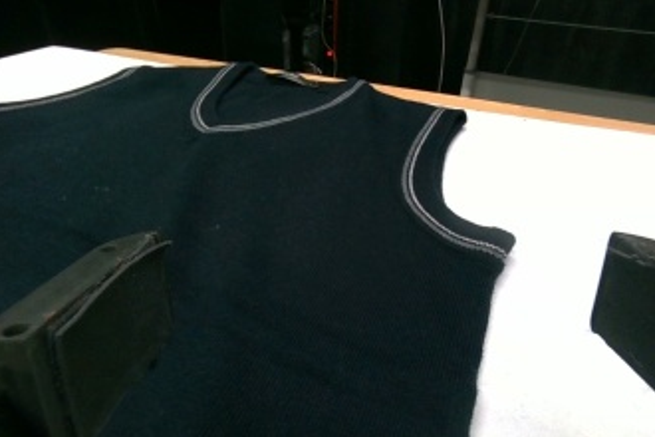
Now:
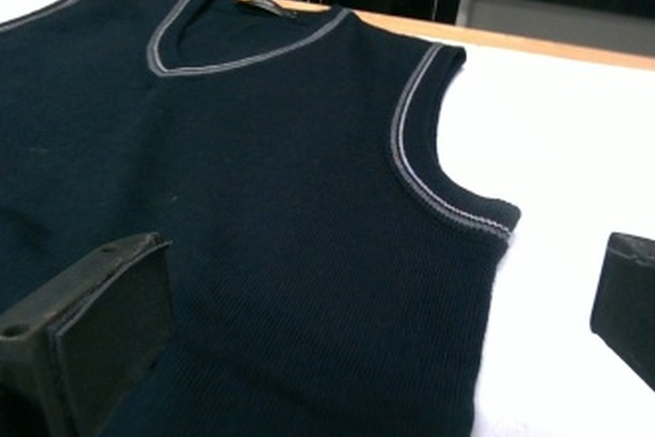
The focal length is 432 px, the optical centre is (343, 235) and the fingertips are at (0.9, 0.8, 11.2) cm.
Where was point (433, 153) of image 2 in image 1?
[439, 193]
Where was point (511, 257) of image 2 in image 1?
[507, 273]
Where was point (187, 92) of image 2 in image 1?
[226, 144]
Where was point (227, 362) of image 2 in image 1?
[266, 348]
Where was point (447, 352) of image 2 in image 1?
[453, 343]
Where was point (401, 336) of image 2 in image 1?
[414, 331]
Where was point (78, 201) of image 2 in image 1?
[136, 227]
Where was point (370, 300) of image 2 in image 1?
[386, 304]
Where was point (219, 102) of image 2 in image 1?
[253, 152]
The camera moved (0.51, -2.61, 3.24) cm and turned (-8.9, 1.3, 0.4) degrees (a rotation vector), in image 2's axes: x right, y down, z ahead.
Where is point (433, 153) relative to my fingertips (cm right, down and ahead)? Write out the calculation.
Same point in image 1: (439, 193)
Lens distortion: small
Corrected for the turn = (439, 193) rotated by (8.9, -1.3, -0.4) degrees = (431, 123)
Disparity in y = 123 - 153 = -30 px
Pixels from centre = 123 - 235 = -112 px
Depth = (focal length * move down - pixels from centre * move ahead) / disparity = (432 * (-2.61) - (-112) * 3.24) / (-30) = (-1127.52 - (-362.88)) / (-30) = -764.64 / (-30) = 25.5 cm
Right of the camera = (x - centre x) * depth / focal length = (433 - 343) * 25.5 / 432 = 5.3 cm
Down from the camera = (y - centre y) * depth / focal length = (153 - 235) * 25.5 / 432 = -4.8 cm
From the fingertips = (right, down, depth) - fingertips = (5.3, -4.8, 25.5) - (0.9, 0.8, 11.2) = (4.4, -5.6, 14.3) cm
Would the fingertips close on that exact spot? no
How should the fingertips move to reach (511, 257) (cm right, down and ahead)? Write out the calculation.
Same point in image 1: (507, 273)
Lens distortion: small
Corrected for the turn = (507, 273) rotated by (8.9, -1.3, -0.4) degrees = (496, 205)
Disparity in y = 205 - 257 = -52 px
Pixels from centre = 205 - 235 = -30 px
Depth = (focal length * move down - pixels from centre * move ahead) / disparity = (432 * (-2.61) - (-30) * 3.24) / (-52) = (-1127.52 - (-97.2)) / (-52) = -1030.32 / (-52) = 19.8 cm
Right of the camera = (x - centre x) * depth / focal length = (511 - 343) * 19.8 / 432 = 7.7 cm
Down from the camera = (y - centre y) * depth / focal length = (257 - 235) * 19.8 / 432 = 1.0 cm
From the fingertips = (right, down, depth) - fingertips = (7.7, 1.0, 19.8) - (0.9, 0.8, 11.2) = (6.8, 0.2, 8.6) cm
Would the fingertips close on that exact spot? no
